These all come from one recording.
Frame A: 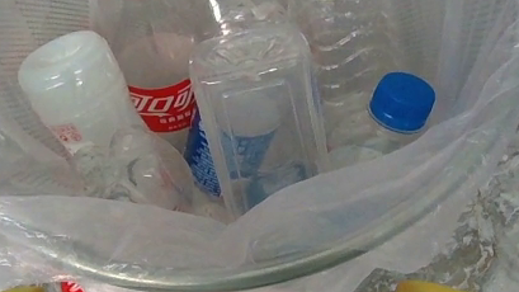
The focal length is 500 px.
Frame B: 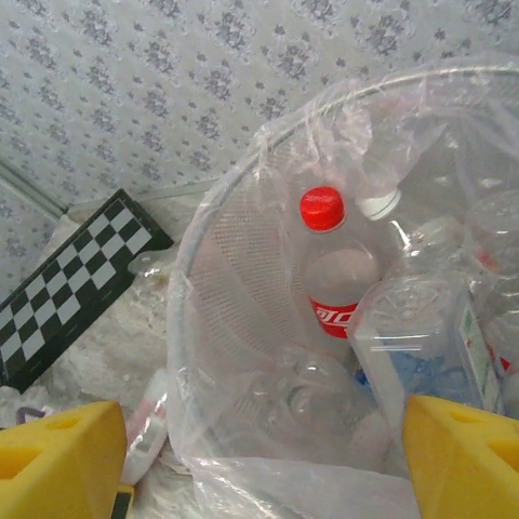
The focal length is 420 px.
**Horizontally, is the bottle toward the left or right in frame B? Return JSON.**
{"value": "right"}

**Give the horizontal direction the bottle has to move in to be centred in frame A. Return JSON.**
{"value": "right"}

